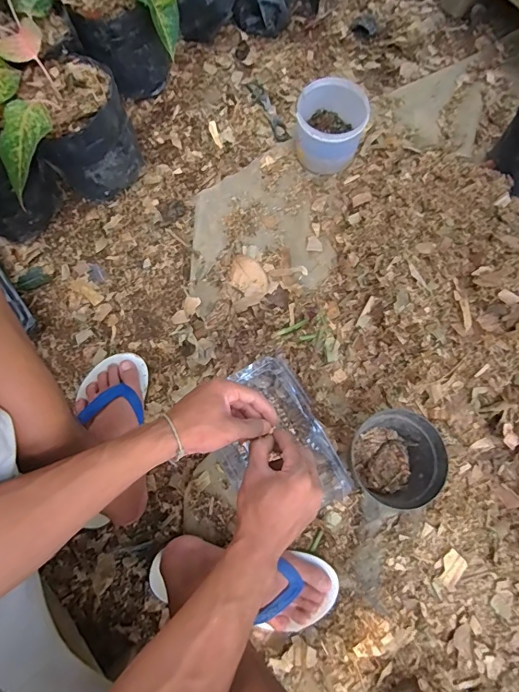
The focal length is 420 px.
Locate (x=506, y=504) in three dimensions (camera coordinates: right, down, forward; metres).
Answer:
(0.366, 0.236, 0.619)

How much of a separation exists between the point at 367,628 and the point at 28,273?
79.0cm

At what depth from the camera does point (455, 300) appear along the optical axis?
63.3 cm

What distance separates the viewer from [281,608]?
560 mm

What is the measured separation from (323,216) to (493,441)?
0.47 metres

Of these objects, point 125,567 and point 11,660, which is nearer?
point 11,660

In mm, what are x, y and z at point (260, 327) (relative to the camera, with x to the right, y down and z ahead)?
(1, -29, 670)

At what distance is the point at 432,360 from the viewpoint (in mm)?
635

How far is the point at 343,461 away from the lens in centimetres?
64.5

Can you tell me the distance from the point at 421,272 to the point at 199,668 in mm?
589

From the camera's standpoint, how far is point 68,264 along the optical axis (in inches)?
29.84

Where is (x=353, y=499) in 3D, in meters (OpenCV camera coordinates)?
(0.142, 0.232, 0.632)

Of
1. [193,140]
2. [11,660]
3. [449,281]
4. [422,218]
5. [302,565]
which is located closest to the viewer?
[11,660]

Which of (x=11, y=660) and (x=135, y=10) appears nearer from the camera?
(x=11, y=660)

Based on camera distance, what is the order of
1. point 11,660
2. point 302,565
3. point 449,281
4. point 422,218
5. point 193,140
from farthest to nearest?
point 193,140 > point 422,218 > point 449,281 > point 302,565 > point 11,660

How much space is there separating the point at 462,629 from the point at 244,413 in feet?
1.45

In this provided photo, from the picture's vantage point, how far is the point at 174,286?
739mm

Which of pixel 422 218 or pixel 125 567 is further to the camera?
pixel 422 218

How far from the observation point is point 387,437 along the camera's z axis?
2.082ft

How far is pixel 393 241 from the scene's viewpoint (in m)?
0.69

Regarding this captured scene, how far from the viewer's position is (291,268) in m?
0.71

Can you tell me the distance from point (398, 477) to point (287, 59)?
87.7 centimetres

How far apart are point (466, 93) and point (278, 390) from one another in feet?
2.55
